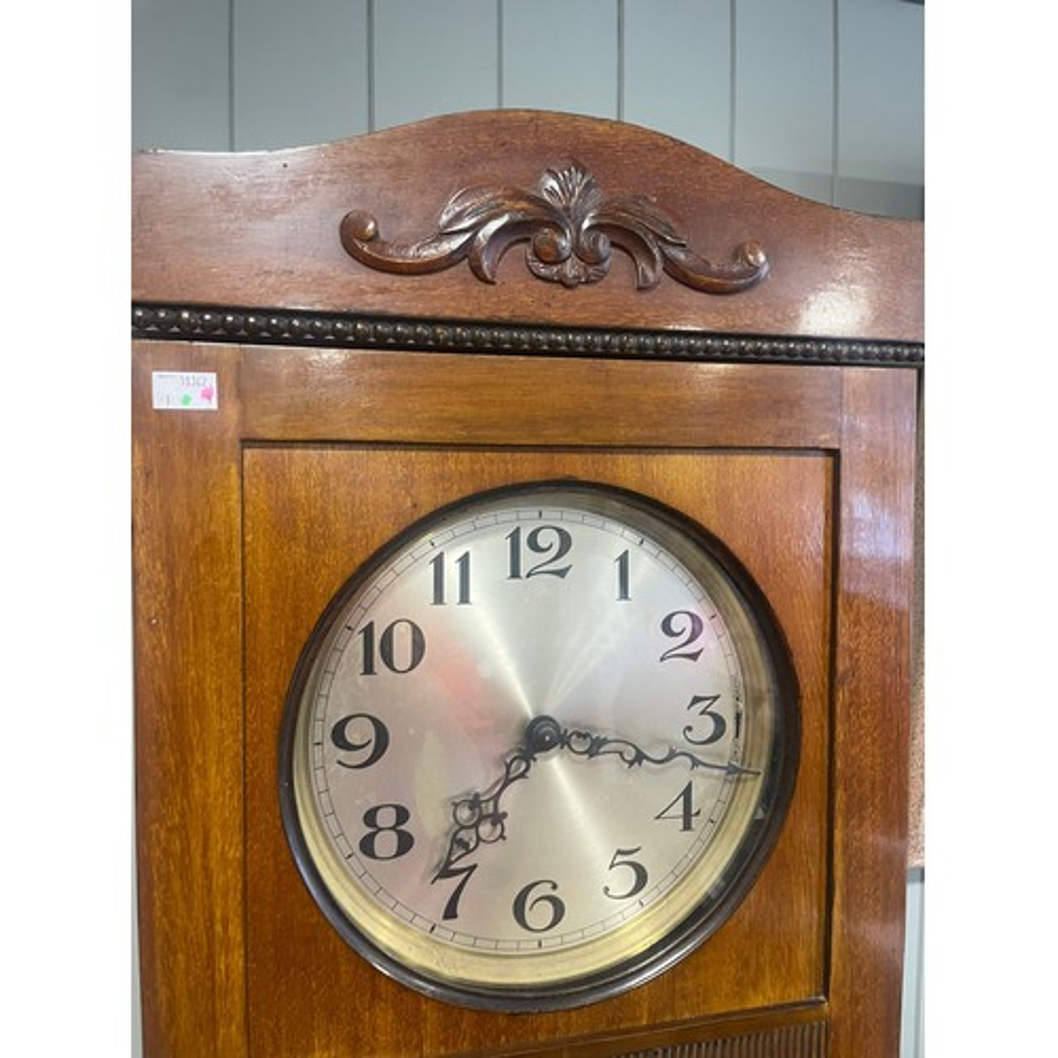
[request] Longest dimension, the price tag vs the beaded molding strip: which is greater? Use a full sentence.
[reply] Judging true size, the larger of the price tag and the beaded molding strip is the beaded molding strip.
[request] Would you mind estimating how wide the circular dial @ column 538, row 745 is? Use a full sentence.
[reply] The width of the circular dial @ column 538, row 745 is 0.236 m.
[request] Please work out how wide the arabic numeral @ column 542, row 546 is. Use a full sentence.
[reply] The estimated width of the arabic numeral @ column 542, row 546 is 0.028 m.
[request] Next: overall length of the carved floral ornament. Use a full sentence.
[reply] The physical length of the carved floral ornament comes to roughly 0.176 m.
